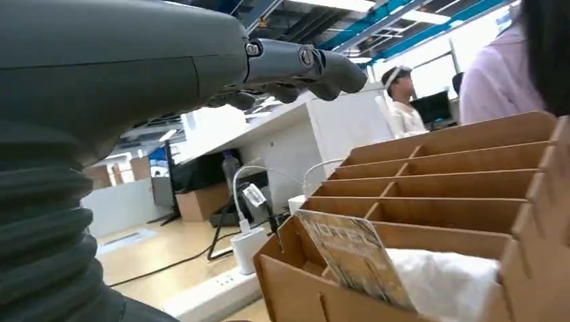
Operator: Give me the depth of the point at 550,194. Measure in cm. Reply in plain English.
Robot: Looking through the camera, the point at 550,194 is about 15.4 cm away.
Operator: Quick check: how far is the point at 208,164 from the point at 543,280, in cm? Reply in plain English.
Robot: The actual distance between the point at 208,164 and the point at 543,280 is close to 100.1 cm.
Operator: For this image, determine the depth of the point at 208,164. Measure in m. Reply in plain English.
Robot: Measured from the camera, the point at 208,164 is 1.048 m away.
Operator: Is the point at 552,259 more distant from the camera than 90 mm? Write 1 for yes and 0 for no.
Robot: 1
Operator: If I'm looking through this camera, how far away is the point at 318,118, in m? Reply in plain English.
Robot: The z-distance from the camera to the point at 318,118 is 0.481 m.
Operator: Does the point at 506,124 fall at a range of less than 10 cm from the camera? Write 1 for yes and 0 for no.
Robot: 0
